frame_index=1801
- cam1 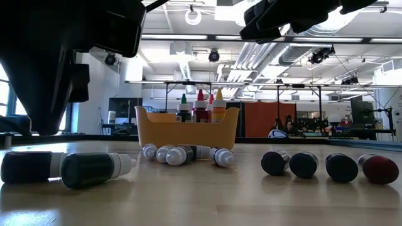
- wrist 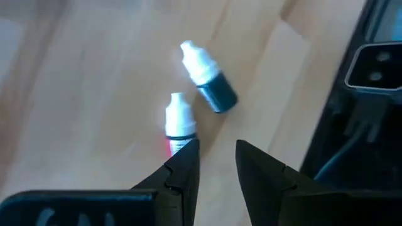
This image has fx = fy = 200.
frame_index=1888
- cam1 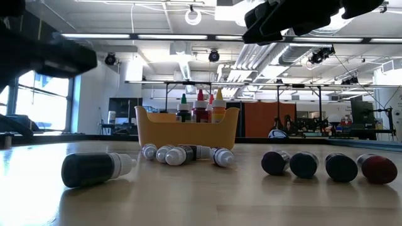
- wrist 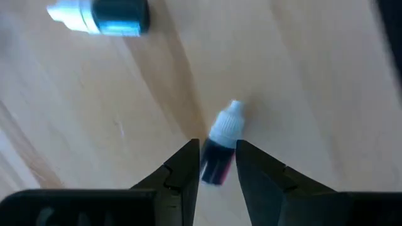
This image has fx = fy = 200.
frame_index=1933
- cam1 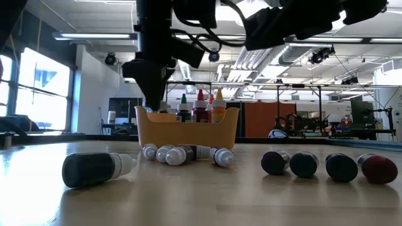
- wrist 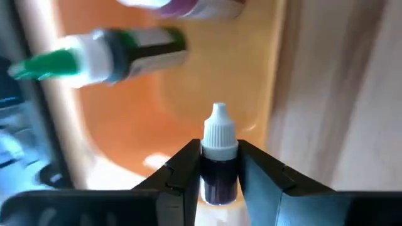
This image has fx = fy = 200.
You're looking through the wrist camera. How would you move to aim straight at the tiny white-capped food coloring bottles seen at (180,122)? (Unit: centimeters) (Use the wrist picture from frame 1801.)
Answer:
2.3 to the left, 1.1 up
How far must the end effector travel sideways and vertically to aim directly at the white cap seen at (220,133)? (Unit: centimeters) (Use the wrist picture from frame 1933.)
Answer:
0.2 to the left, 1.7 up
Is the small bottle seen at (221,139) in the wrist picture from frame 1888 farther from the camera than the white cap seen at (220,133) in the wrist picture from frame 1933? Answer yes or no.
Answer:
Yes.
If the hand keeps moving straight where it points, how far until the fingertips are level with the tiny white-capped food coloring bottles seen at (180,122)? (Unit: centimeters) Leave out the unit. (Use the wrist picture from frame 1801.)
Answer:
1.4
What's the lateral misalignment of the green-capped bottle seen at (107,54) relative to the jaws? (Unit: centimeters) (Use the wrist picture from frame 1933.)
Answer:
6.4 to the left
